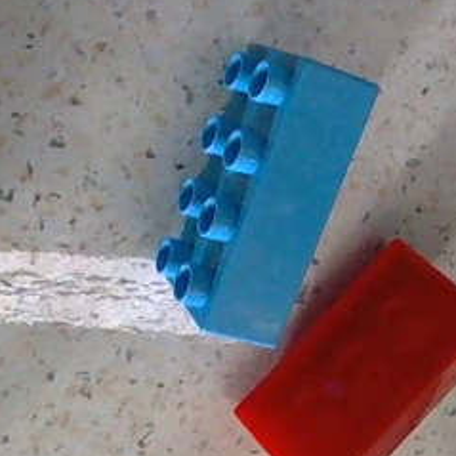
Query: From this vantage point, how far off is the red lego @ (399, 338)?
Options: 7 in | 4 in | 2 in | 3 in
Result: 7 in
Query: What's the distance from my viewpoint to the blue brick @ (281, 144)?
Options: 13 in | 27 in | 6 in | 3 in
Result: 6 in
